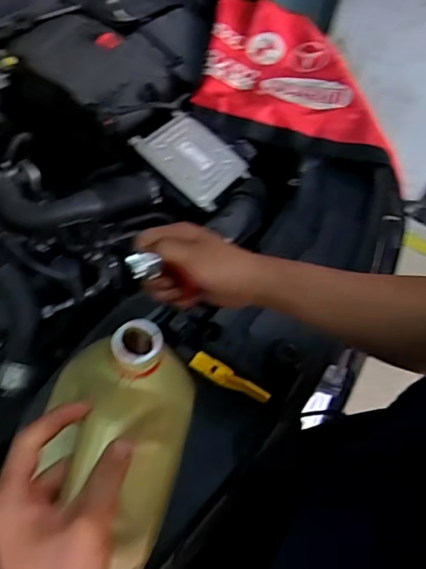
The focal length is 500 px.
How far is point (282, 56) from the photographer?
112.2cm

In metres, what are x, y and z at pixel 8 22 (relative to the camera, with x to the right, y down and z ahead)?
(-0.436, -0.558, 1.001)

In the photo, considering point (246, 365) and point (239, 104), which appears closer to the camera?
point (246, 365)

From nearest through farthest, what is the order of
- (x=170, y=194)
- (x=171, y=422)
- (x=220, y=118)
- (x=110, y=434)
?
(x=110, y=434), (x=171, y=422), (x=170, y=194), (x=220, y=118)

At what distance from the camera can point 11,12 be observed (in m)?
1.000

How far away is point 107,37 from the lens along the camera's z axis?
101.1 centimetres

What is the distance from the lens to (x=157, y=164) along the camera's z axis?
0.934 metres

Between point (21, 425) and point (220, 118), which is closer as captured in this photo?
point (21, 425)

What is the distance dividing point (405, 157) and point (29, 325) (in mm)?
1771

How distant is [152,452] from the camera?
420 mm

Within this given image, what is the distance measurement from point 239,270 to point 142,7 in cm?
96.4

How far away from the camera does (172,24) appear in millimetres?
1135

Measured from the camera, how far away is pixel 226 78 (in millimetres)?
1066

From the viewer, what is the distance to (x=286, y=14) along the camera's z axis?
1083mm

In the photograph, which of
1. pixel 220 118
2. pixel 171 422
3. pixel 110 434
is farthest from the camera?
pixel 220 118

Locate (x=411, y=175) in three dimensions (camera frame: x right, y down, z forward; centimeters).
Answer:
(83.4, -46.0, 209.0)

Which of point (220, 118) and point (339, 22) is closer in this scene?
point (220, 118)

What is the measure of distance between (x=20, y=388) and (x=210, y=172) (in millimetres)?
529

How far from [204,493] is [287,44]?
0.959 m

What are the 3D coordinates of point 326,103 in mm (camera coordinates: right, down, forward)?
(243, -385, 1043)

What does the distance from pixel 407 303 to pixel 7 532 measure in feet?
1.292

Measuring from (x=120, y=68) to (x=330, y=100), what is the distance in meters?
0.453

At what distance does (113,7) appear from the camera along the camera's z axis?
43.99 inches
